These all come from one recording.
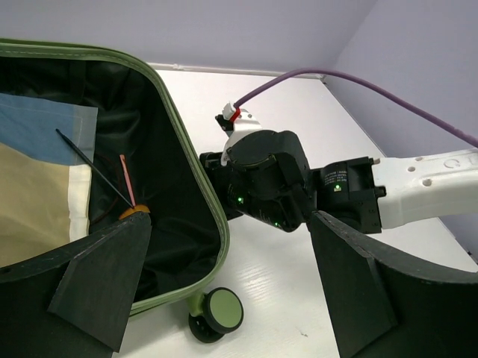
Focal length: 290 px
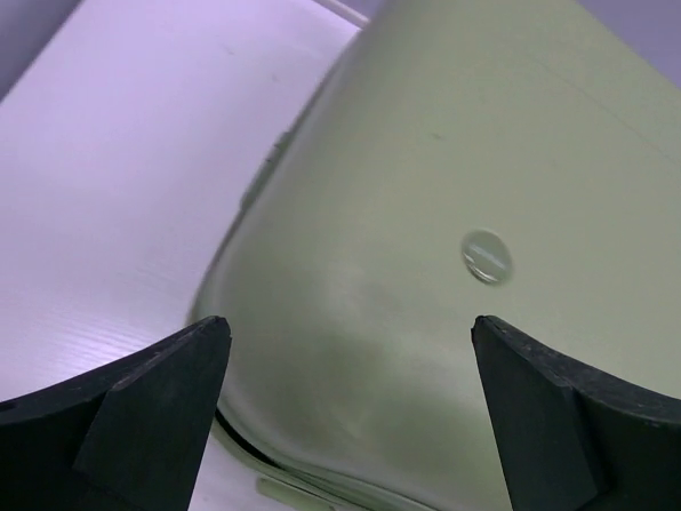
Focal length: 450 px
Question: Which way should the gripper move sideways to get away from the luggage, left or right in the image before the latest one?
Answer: Right.

